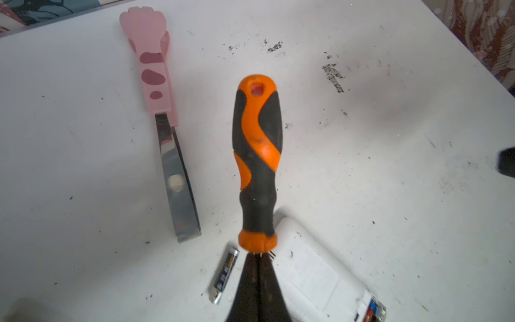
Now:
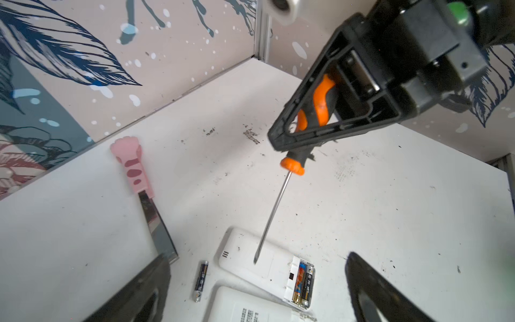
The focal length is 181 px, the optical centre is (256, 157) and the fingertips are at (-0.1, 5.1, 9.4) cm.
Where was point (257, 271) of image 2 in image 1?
[311, 295]
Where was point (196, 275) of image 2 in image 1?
[219, 264]
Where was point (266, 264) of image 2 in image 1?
[326, 290]
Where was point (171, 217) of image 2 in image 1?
[198, 169]
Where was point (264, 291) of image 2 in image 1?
out of view
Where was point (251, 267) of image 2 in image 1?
[303, 287]
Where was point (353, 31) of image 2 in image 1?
out of view
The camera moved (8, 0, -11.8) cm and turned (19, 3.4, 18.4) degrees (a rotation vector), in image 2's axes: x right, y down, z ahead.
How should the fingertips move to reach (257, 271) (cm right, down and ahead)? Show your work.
Same point in image 1: (311, 295)
Lens distortion: small
With the camera's turn undone = (311, 295) rotated by (-19, -3.4, -18.4) degrees = (385, 382)
Parallax in x = 385 - 257 = 128 px
Pixels from centre = 385 - 256 = 129 px
Depth = (focal length * move right - pixels from centre * move ahead) / parallax = (181 * 8 - 129 * (-11.8)) / 128 = (1448 - (-1522.2)) / 128 = 2970.2 / 128 = 23.2 cm
Right of the camera: about 0.2 cm
Down from the camera: about 13.6 cm
From the fingertips = (right, down, depth) - fingertips = (0.2, 13.6, 23.2) - (-0.1, 5.1, 9.4) = (0.3, 8.5, 13.8) cm
Would closing now pinch that exact spot? no
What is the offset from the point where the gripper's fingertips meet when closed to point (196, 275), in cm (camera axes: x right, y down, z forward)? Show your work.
Same point in image 1: (219, 264)
Lens distortion: small
With the camera's turn undone = (219, 264) rotated by (-19, -3.4, -18.4) degrees = (254, 382)
Parallax in y = 382 - 275 = 107 px
Pixels from centre = 382 - 157 = 225 px
Depth = (focal length * move down - pixels from centre * move ahead) / parallax = (181 * 0 - 225 * (-11.8)) / 107 = (0 - (-2655)) / 107 = 2655 / 107 = 24.8 cm
Right of the camera: about -8.3 cm
Down from the camera: about 15.1 cm
From the fingertips = (right, down, depth) - fingertips = (-8.3, 15.1, 24.8) - (-0.1, 5.1, 9.4) = (-8.2, 10.0, 15.4) cm
Would closing now pinch that exact spot? no
